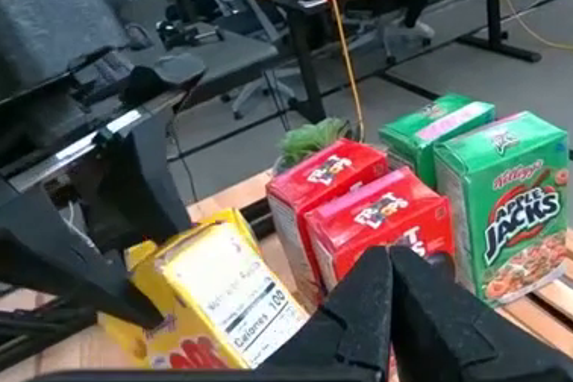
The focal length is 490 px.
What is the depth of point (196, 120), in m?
3.419
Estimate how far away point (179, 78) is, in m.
0.240
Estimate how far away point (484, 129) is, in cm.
31.2
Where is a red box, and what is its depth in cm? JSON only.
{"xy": [391, 212], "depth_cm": 26.3}
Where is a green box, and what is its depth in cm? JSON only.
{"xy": [504, 173], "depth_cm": 29.0}
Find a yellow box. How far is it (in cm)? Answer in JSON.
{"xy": [234, 314], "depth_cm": 22.1}
